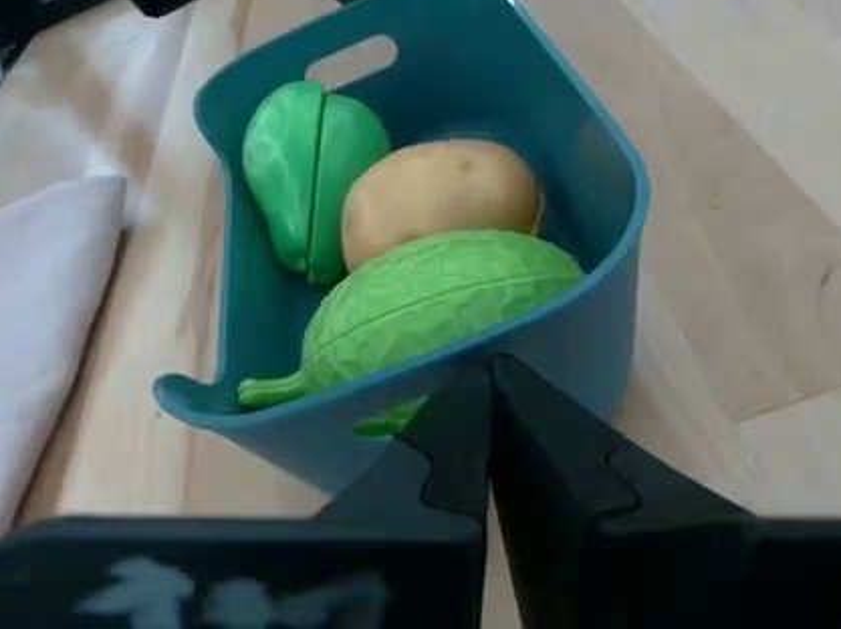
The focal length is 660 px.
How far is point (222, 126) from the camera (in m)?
0.21
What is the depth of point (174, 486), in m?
0.18
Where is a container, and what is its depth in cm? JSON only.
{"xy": [478, 81], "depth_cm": 21.9}
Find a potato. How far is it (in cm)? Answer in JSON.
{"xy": [442, 186], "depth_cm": 17.3}
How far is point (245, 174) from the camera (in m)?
0.21
